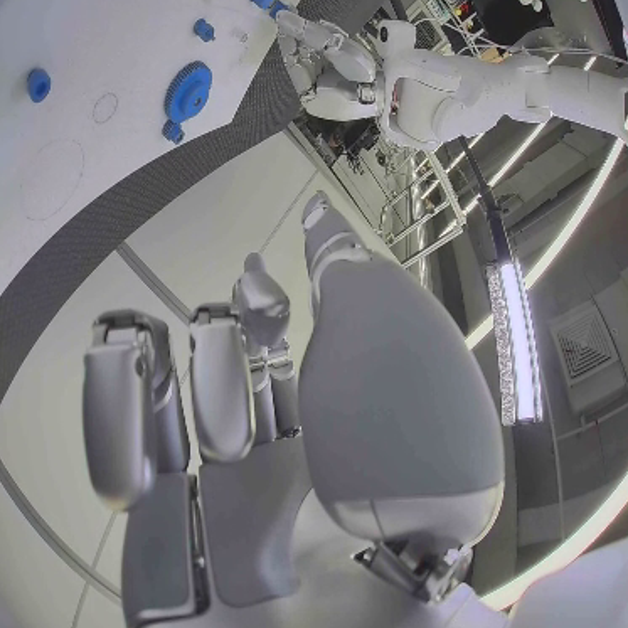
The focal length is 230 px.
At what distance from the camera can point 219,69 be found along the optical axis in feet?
0.656

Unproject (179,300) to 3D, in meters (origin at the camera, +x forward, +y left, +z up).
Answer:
(0.963, 0.637, 0.046)

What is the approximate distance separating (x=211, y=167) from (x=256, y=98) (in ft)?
0.505

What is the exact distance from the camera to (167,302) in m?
0.932

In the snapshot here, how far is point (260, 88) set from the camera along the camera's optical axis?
0.334 m

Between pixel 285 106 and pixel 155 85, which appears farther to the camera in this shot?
pixel 285 106

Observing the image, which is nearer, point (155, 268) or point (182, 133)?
point (182, 133)

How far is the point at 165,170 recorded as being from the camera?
0.273 m

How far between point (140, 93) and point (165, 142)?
0.310 ft

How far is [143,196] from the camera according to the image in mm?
262

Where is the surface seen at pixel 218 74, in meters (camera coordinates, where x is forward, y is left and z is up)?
(0.206, 0.121, 0.238)

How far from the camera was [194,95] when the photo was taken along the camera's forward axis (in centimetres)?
17.7

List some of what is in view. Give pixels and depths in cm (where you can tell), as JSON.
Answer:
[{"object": "gear", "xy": [186, 91], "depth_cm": 17.0}, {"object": "board", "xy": [21, 182]}]

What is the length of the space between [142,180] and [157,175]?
0.110 ft

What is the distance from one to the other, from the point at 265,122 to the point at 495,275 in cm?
72.2

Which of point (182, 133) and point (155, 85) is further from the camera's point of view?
point (182, 133)

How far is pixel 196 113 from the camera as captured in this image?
202 mm

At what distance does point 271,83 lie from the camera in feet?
1.160
